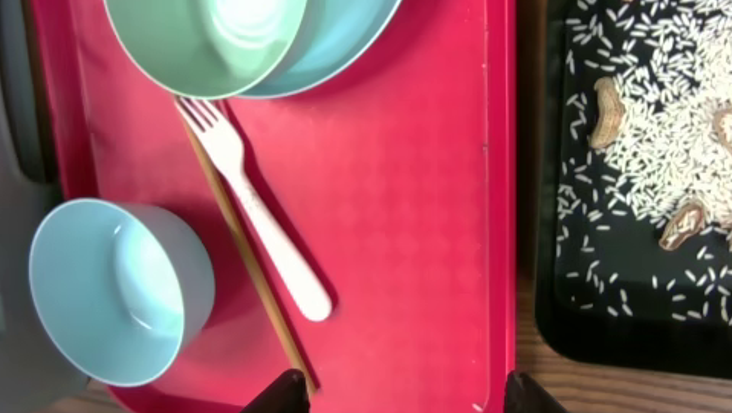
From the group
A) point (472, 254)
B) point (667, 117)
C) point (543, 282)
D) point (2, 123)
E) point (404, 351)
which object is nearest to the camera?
point (667, 117)

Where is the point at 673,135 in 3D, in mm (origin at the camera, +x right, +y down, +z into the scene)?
(148, -34, 226)

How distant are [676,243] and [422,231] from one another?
130mm

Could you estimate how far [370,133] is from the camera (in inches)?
11.10

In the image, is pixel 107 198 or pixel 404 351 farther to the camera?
pixel 107 198

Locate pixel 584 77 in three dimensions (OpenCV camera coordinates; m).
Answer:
(0.108, -0.064, 0.237)

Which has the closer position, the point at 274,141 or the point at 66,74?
the point at 274,141

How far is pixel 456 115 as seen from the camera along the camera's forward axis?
0.865 feet

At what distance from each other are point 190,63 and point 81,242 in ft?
0.486

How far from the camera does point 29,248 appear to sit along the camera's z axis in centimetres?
35.5

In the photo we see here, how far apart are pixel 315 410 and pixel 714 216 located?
10.29 inches

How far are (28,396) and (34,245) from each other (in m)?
0.120

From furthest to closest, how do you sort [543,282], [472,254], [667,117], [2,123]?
[2,123], [472,254], [543,282], [667,117]

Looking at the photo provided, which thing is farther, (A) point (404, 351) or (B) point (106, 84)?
(B) point (106, 84)

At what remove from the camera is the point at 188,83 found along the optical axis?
0.901 ft

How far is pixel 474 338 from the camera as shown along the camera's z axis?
28.2cm

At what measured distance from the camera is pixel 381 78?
27.4 cm

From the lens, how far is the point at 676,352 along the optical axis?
0.231 metres

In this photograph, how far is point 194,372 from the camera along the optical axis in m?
0.361

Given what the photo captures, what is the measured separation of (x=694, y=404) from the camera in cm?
24.7

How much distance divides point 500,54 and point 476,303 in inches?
5.34

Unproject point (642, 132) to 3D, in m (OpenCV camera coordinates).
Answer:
(0.135, -0.036, 0.231)

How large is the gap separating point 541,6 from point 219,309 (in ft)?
0.887
